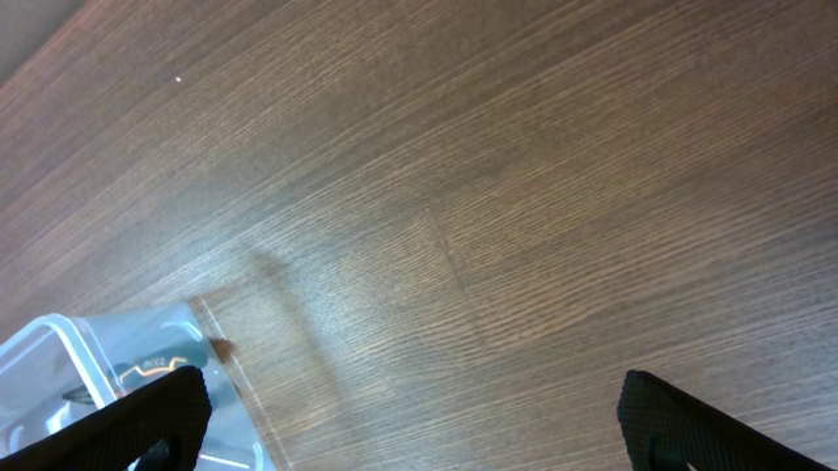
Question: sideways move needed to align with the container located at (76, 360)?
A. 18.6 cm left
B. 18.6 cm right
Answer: A

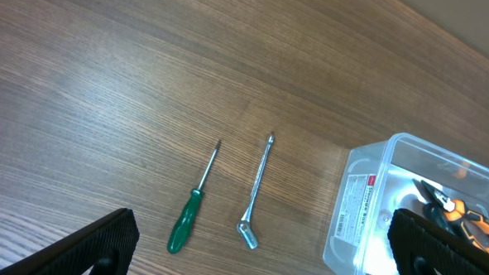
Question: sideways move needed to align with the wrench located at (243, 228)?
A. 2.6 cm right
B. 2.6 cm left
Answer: B

